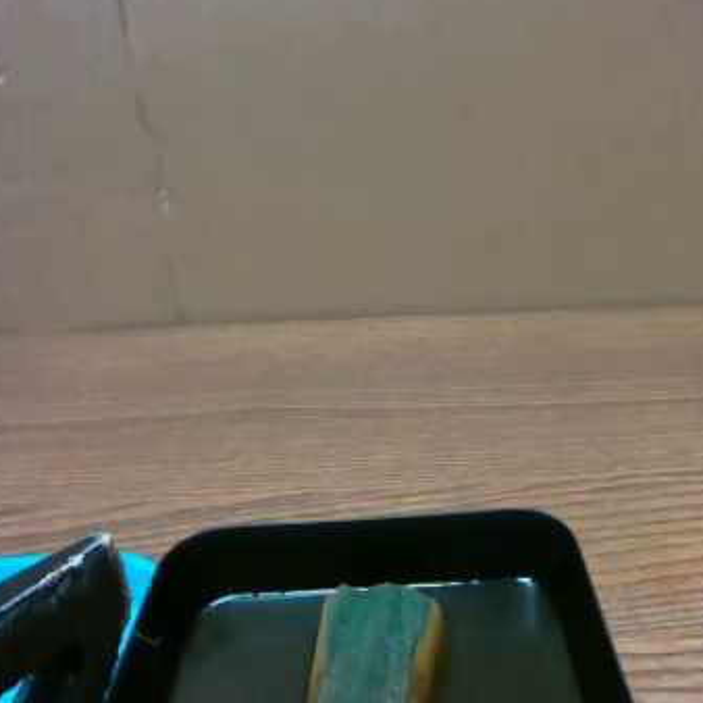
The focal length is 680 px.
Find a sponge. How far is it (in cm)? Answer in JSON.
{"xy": [379, 647], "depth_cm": 27.2}
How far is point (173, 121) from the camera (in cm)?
55.2
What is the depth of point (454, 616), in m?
0.317
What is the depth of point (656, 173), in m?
0.607
